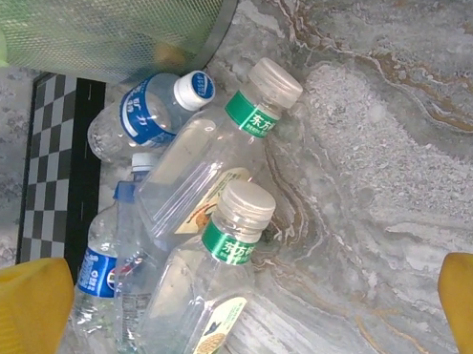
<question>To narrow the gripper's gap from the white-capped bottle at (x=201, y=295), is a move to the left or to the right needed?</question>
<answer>Left.</answer>
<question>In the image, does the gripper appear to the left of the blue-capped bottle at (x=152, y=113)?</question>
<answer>Nope.</answer>
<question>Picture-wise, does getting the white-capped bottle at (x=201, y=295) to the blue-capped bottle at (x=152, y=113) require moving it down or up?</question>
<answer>Up.</answer>
